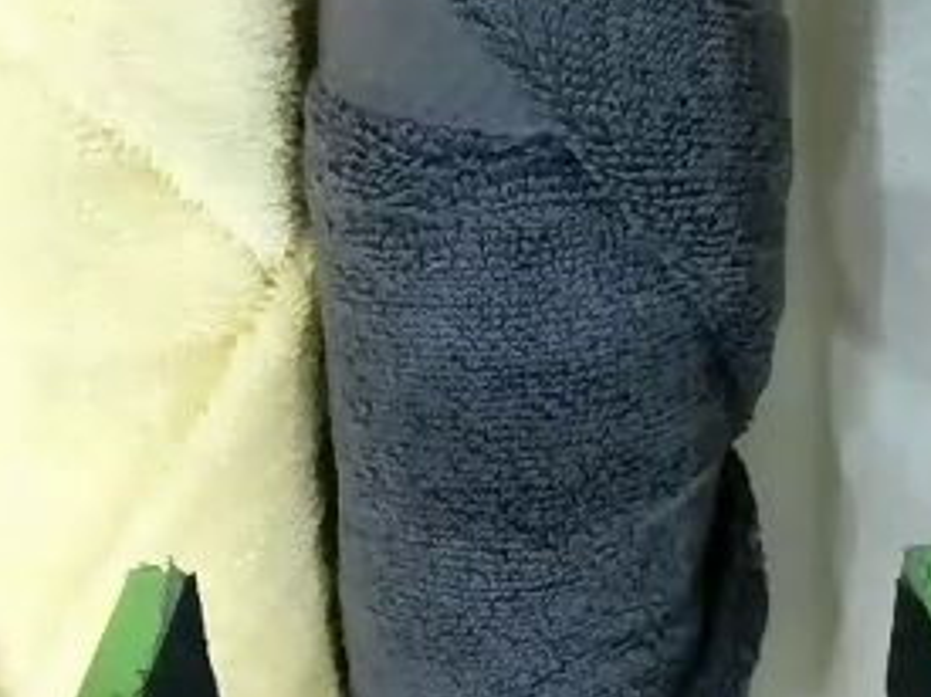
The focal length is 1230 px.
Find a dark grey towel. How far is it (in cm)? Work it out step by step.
Position in the image: (536, 431)
Edge pixels: (326, 373), (766, 373)
Span in the image = 766 − 326 = 440 px
True span ≈ 6.6 cm
Distance = focal length × true span ÷ span in the image = 1230 × 6.6 ÷ 440 = 18.4 cm
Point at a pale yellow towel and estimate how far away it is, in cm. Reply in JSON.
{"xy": [59, 191], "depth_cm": 16.9}
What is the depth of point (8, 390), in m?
0.176
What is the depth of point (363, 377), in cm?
17.6
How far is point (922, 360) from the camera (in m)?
0.207
